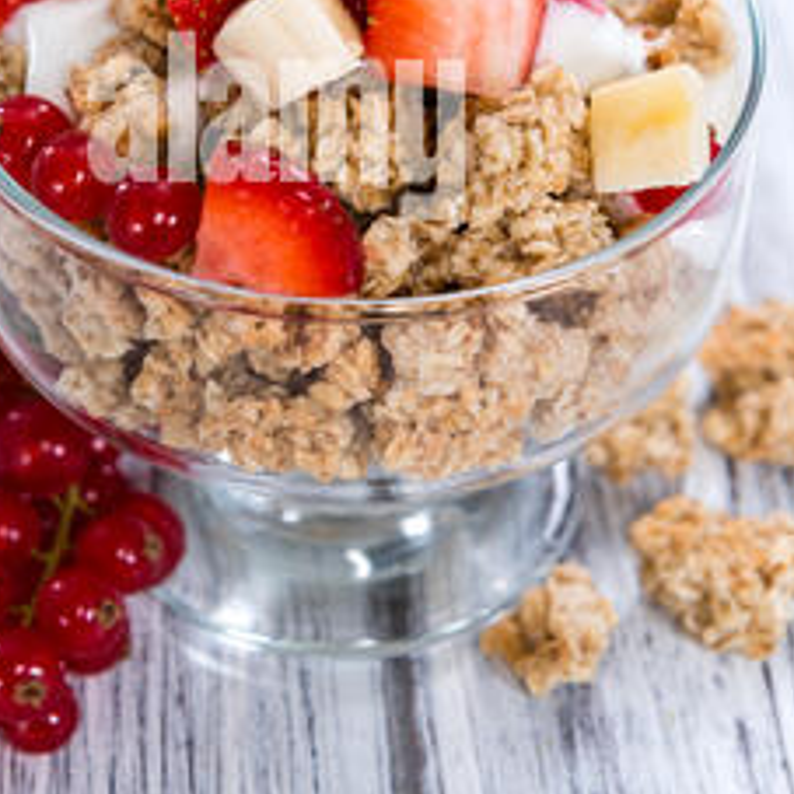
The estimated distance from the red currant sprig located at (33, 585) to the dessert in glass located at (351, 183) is 80 millimetres.
